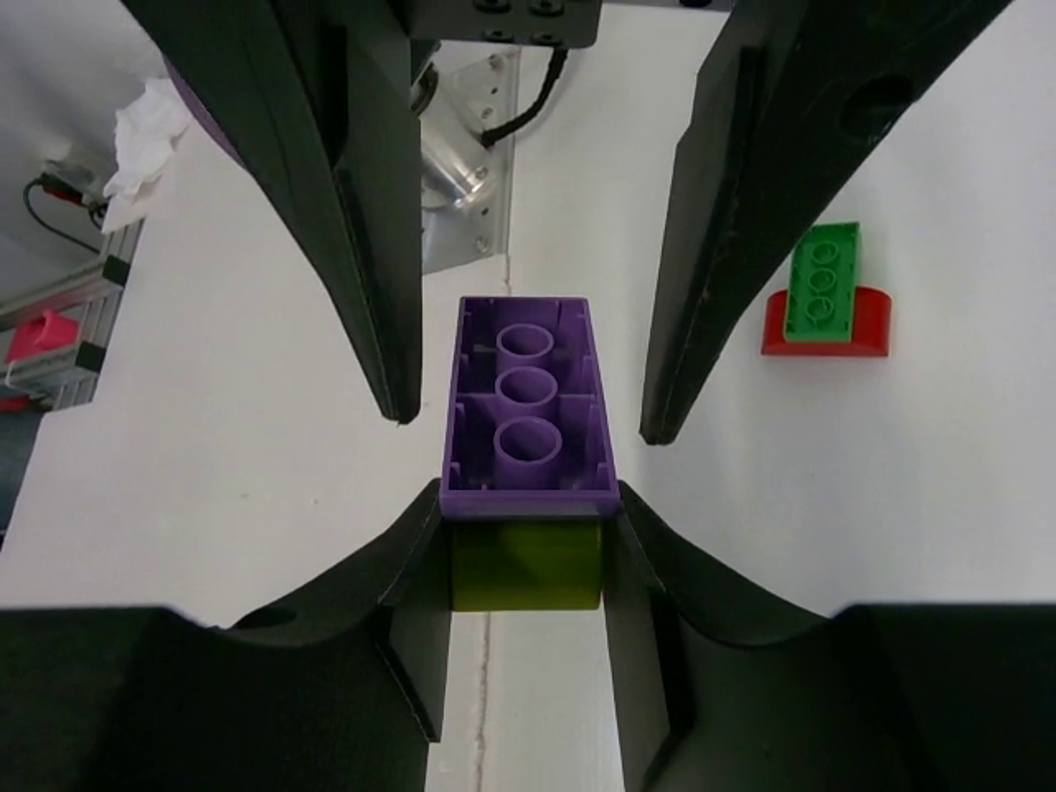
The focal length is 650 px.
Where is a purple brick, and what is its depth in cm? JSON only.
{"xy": [530, 446], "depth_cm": 13.2}
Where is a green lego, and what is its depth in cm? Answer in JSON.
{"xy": [819, 314], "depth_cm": 33.0}
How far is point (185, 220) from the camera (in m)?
0.72
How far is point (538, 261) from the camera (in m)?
0.46
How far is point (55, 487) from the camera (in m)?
0.66
